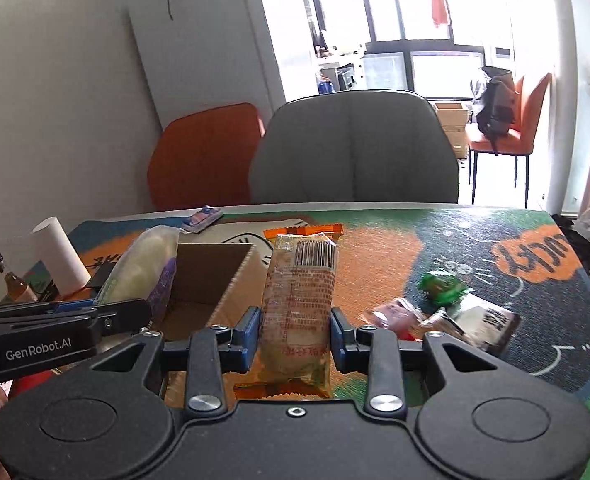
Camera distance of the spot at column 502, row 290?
around 12.0 in

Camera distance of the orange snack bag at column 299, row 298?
around 5.3 in

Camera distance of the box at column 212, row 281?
around 13.7 in

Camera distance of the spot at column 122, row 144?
around 36.4 in

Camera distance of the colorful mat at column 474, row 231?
around 15.8 in

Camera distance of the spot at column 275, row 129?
around 26.8 in

